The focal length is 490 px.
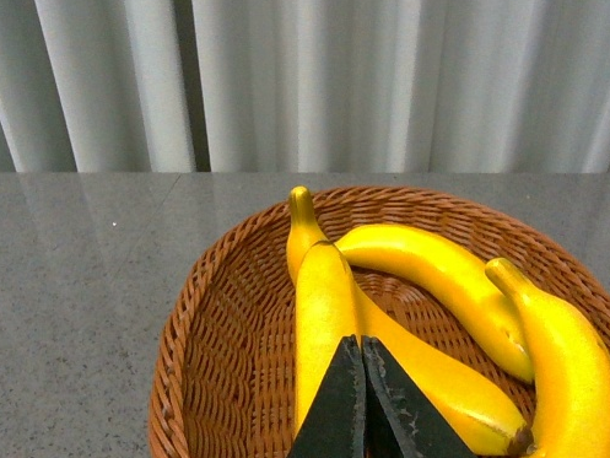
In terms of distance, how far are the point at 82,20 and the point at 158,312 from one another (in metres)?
0.381

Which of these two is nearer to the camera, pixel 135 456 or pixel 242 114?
pixel 135 456

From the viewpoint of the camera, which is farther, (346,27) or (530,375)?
(346,27)

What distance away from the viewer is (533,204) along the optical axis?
1.783 ft

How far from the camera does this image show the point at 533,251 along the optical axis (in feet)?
1.134

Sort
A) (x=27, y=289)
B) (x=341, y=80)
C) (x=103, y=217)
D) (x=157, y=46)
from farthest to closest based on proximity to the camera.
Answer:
(x=341, y=80), (x=157, y=46), (x=103, y=217), (x=27, y=289)

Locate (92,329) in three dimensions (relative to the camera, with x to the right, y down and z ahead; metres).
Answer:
(-0.158, 0.075, 0.359)

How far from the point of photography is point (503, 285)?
11.09 inches

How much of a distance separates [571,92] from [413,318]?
418 millimetres

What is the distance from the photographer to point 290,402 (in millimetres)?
287

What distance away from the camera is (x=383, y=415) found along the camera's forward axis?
0.075m

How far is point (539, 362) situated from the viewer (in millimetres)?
262

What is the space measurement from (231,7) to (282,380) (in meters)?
0.419

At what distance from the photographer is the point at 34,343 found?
347mm

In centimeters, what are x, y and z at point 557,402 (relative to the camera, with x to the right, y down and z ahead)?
(12.1, 8.3, 23.1)

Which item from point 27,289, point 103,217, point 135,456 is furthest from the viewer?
point 103,217

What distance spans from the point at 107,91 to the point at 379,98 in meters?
0.339

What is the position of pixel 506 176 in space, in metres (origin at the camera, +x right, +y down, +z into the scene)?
(0.252, -0.066, 0.611)

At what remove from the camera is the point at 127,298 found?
1.284 feet

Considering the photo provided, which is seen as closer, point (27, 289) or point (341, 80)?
point (27, 289)

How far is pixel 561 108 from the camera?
23.95 inches

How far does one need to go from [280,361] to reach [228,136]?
1.200 ft

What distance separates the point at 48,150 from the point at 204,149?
0.203m
